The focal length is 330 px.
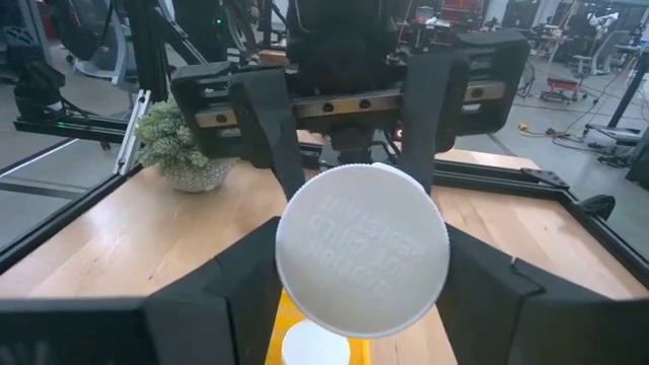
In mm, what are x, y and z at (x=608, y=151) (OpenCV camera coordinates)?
(2845, -291, 3246)

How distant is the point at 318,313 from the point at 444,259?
0.035 metres

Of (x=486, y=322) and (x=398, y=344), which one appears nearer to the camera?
(x=486, y=322)

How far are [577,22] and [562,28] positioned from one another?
6.12 inches

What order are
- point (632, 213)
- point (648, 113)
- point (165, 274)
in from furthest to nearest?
point (648, 113) > point (632, 213) > point (165, 274)

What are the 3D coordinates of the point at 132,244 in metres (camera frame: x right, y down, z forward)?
(-0.218, 0.073, 0.374)

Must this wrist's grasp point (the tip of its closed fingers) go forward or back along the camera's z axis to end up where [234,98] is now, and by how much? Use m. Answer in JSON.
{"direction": "forward", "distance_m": 0.051}

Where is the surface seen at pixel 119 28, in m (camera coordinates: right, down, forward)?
(-1.254, -0.935, 2.006)

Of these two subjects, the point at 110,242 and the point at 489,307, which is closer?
the point at 489,307

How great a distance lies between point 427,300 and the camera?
8.0 cm

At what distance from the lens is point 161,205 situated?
0.446m

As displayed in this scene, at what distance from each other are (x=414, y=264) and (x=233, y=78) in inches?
4.86

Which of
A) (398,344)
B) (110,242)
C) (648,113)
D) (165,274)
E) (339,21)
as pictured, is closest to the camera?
(339,21)

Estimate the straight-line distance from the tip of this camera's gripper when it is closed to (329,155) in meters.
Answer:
0.476

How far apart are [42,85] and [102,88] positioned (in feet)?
7.117

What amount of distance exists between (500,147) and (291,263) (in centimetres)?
363.7

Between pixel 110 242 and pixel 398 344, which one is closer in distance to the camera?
pixel 398 344

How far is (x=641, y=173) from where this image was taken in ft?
9.201

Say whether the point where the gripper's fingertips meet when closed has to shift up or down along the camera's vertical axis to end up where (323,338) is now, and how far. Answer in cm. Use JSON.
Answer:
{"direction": "down", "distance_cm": 8.7}

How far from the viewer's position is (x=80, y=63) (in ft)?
7.047

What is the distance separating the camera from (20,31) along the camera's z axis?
1.594 feet

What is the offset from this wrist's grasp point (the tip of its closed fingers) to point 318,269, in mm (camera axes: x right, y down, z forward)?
(-12, 3, -28)

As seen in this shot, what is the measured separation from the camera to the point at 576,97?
428.8 cm

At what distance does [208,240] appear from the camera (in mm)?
391

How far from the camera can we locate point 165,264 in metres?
0.352

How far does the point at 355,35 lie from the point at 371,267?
13.1 cm

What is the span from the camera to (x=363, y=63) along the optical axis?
17.1 cm
